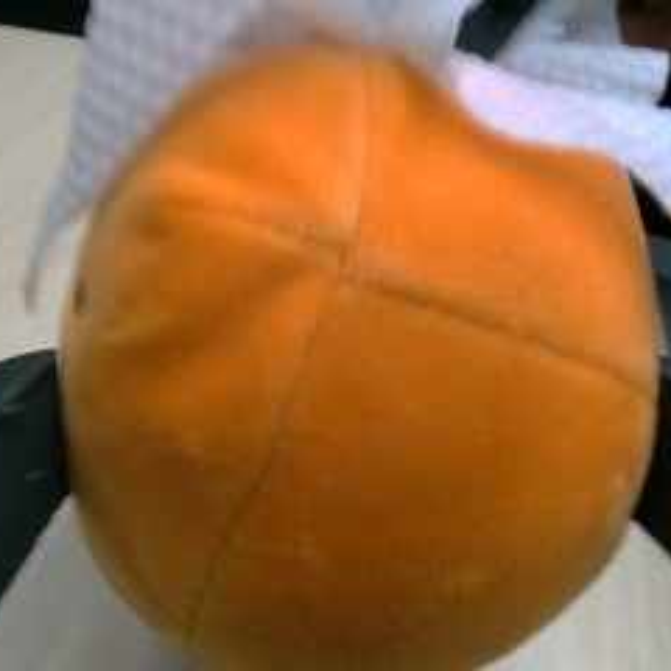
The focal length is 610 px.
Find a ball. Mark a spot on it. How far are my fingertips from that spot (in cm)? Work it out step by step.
Where the fingertips would meet: at (336, 346), depth ~ 11.2 cm
Ball: at (362, 364), depth ~ 6.1 cm
Ahead = object depth - fingertip depth = 6.1 - 11.2 = -5.1 cm
Right of the fingertips ~ -0.2 cm
Down from the fingertips ~ 0.1 cm
Total distance = sqrt(ahead**2 + right**2 + down**2) = sqrt((-5.1)**2 + (-0.2)**2 + 0.1**2) = 5.1 cm
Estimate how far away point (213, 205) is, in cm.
6.2
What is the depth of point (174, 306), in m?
0.064
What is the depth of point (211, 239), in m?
0.062
